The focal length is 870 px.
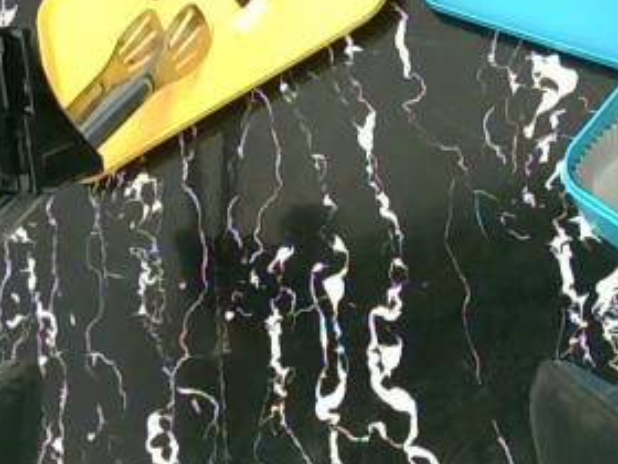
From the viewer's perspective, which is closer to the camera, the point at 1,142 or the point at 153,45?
the point at 1,142

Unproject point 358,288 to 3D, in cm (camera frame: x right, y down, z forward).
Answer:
(3.1, 3.6, 55.2)

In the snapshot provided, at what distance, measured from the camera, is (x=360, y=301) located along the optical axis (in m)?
0.549

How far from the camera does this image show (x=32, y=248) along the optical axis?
0.705 m

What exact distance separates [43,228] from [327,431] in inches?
12.52

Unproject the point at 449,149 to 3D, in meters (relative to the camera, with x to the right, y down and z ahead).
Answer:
(0.089, -0.052, 0.557)

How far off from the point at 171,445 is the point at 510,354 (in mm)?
236

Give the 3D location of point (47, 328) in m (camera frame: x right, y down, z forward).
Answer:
(-0.204, 0.075, 0.666)

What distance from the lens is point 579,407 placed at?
0.124 m

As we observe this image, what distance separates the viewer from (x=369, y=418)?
51.8 centimetres

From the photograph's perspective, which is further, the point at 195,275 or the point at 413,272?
the point at 195,275

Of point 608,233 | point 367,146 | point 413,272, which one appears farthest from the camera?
point 367,146

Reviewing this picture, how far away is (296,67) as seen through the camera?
0.641m

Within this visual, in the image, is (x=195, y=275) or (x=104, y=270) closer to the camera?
(x=195, y=275)

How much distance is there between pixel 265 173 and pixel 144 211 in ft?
0.350

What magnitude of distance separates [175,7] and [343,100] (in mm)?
196

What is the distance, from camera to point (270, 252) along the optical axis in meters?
0.593

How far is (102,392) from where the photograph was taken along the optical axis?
24.34 inches

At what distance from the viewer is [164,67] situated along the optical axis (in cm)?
68.6

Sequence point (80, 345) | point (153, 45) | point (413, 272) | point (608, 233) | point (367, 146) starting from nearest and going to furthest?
point (608, 233)
point (413, 272)
point (367, 146)
point (80, 345)
point (153, 45)

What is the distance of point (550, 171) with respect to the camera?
52.1cm

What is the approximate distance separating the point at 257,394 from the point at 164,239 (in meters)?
0.148

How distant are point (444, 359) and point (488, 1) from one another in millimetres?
242
